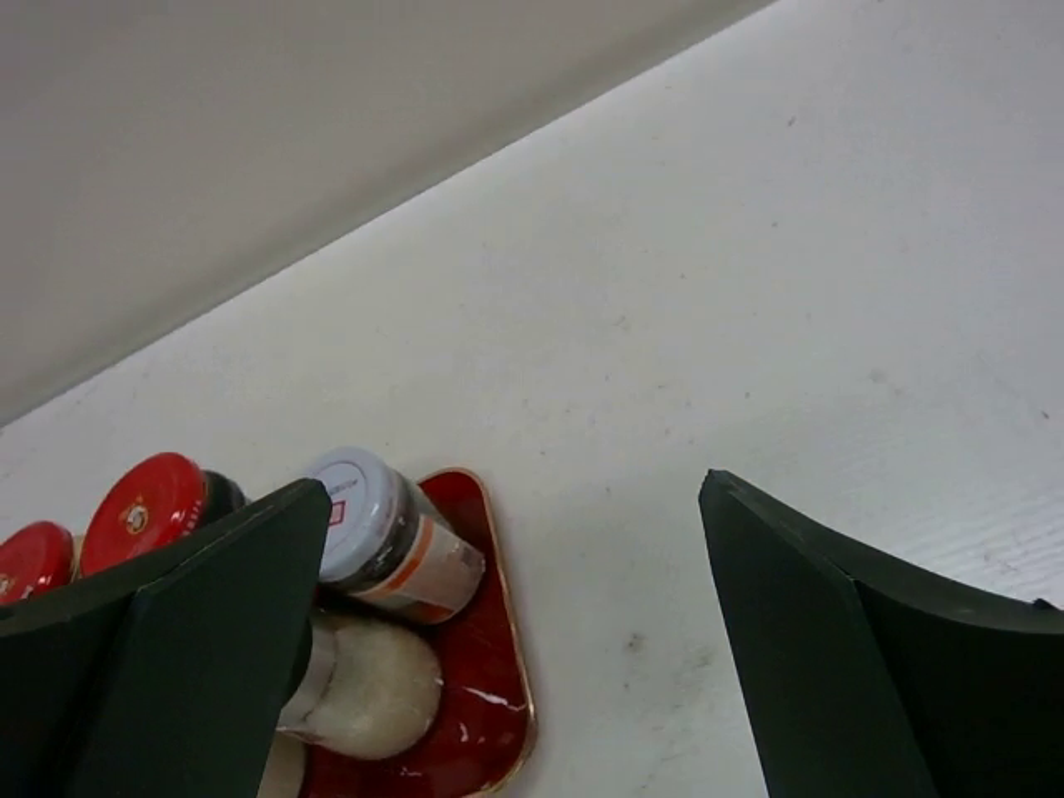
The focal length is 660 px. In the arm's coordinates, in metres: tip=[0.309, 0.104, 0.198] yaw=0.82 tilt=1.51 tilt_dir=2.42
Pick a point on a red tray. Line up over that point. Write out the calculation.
Red tray: pixel (477, 743)
Going straight down, the gripper lands at: (719, 669)
Gap right in the picture: about -0.117 m
Gap up in the picture: about -0.020 m
Picture right, in the arm's axes = (cos(yaw), sin(yaw)) = (cos(0.82), sin(0.82)) = (0.682, 0.731)
Picture up, in the arm's axes = (-sin(yaw), cos(yaw)) = (-0.731, 0.682)
Move = gap right * picture right + gap up * picture up = -0.117 * (0.682, 0.731) + (-0.020) * (-0.731, 0.682) = (-0.065, -0.099) m
New position = tip + move = (0.309, 0.104) + (-0.065, -0.099) = (0.244, 0.005) m
Distance to move = sqrt((-0.065)^2 + (-0.099)^2) = 0.118 m
Lined up before the move (within 0.02 m)? 0.118 >= 0.02, so no
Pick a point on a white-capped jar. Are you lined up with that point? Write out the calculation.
White-capped jar: pixel (393, 556)
Going straight down, the gripper lands at: (719, 669)
Gap right in the picture: about -0.115 m
Gap up in the picture: about 0.044 m
Picture right, in the arm's axes = (cos(yaw), sin(yaw)) = (cos(0.82), sin(0.82)) = (0.682, 0.731)
Picture up, in the arm's axes = (-sin(yaw), cos(yaw)) = (-0.731, 0.682)
Move = gap right * picture right + gap up * picture up = -0.115 * (0.682, 0.731) + 0.044 * (-0.731, 0.682) = (-0.111, -0.054) m
New position = tip + move = (0.309, 0.104) + (-0.111, -0.054) = (0.198, 0.050) m
Distance to move = sqrt((-0.111)^2 + (-0.054)^2) = 0.123 m
Lined up (within 0.02 m)? 0.123 >= 0.02, so no
